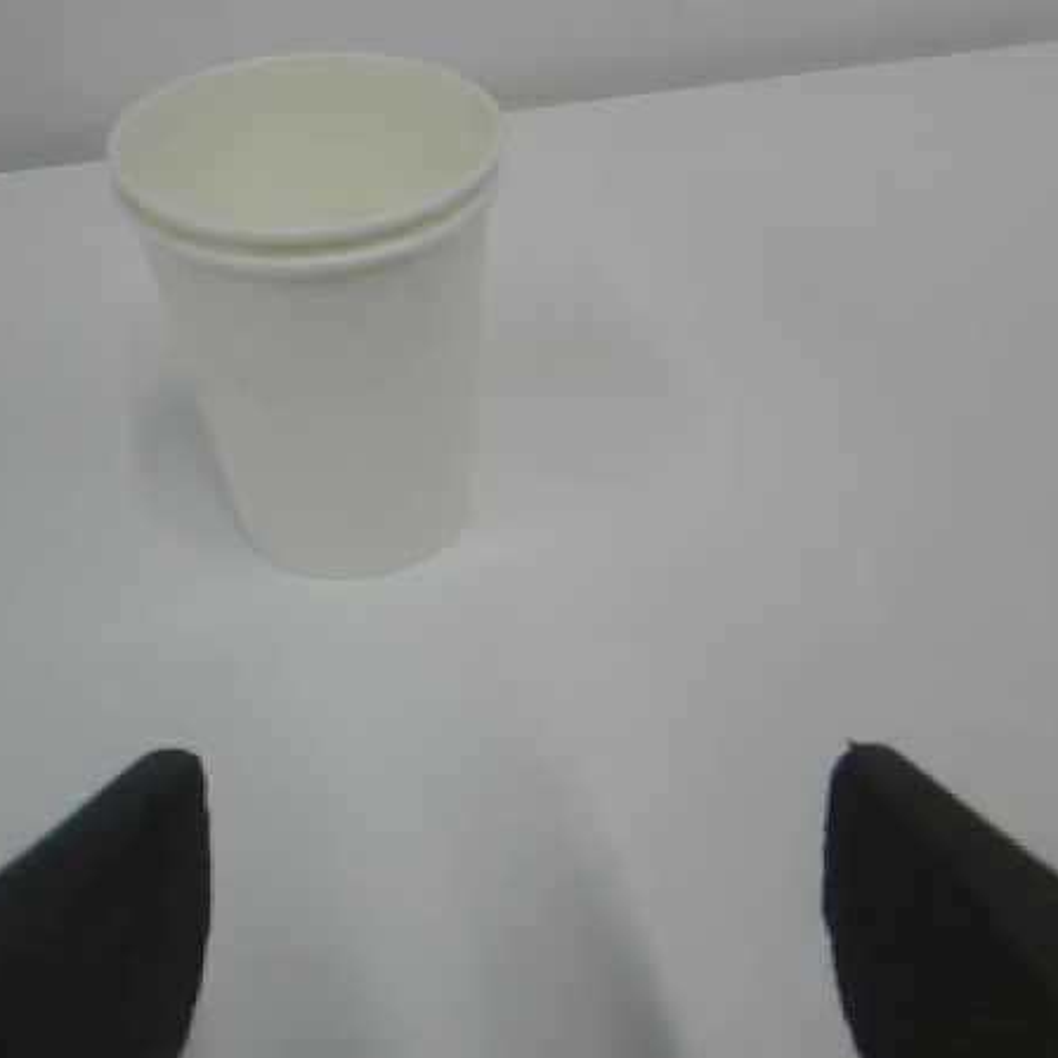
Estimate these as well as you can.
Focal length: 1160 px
- Planning a pinch grasp on the cup near (324, 308): how wide is it in cm?
- Approx. 5.8 centimeters.
- Can you estimate how long the cup near (324, 308) is in cm?
- Approx. 10.1 centimeters.
